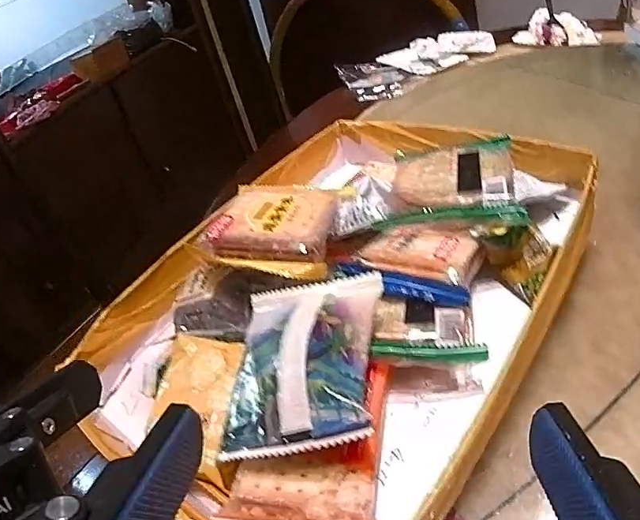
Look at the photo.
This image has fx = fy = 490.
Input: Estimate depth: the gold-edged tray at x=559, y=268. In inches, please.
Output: approx. 8.8in
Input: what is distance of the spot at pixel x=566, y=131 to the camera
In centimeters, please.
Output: approx. 45.6cm
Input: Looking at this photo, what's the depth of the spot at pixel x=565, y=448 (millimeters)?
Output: approx. 89mm
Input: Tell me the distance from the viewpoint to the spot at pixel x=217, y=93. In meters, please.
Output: approx. 1.453m
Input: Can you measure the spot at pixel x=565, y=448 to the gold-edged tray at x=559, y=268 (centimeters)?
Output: approx. 15.5cm
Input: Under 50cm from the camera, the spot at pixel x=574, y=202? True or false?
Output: true
